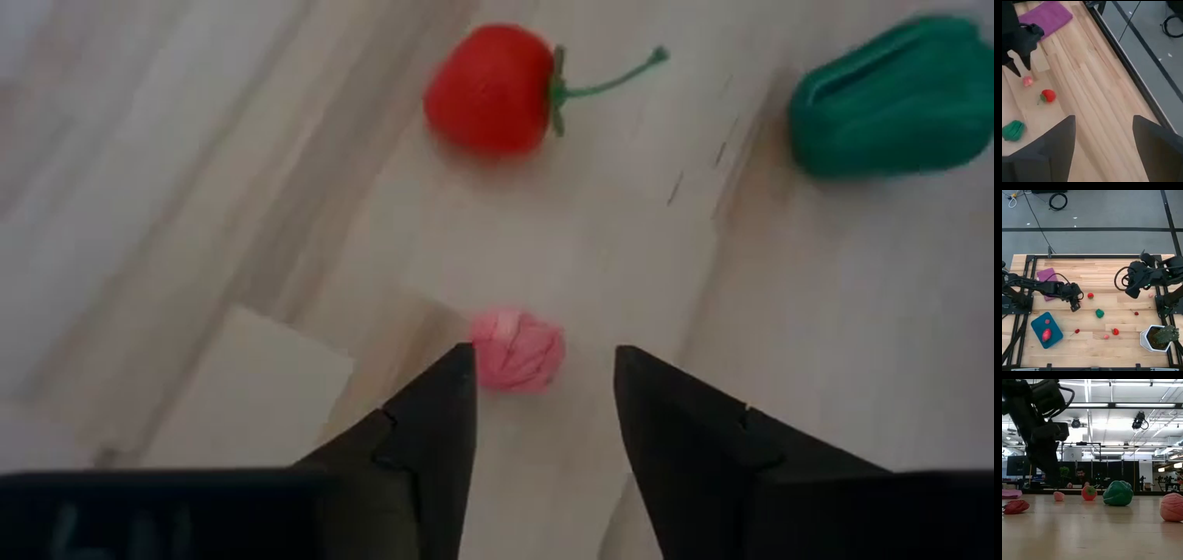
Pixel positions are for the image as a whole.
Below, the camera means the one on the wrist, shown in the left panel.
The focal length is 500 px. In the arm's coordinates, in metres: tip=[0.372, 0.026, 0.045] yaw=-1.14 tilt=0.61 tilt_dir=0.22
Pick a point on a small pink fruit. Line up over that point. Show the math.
Small pink fruit: pixel (516, 350)
Spot straight below the gripper: (518, 381)
Error right in the picture: about -0.002 m
Error up in the picture: about 0.008 m
Picture right, in the arm's axes = (cos(yaw), sin(yaw)) = (cos(-1.14), sin(-1.14)) = (0.418, -0.909)
Picture up, in the arm's axes = (-sin(yaw), cos(yaw)) = (0.909, 0.418)
Move = error right * picture right + error up * picture up = -0.002 * (0.418, -0.909) + 0.008 * (0.909, 0.418) = (0.006, 0.005) m
Goal = tip + move = (0.372, 0.026) + (0.006, 0.005) = (0.378, 0.031) m
Distance to move = sqrt(0.006^2 + 0.005^2) = 0.008 m
Lined up before the move (within 0.02 m)? 0.008 < 0.02, so yes
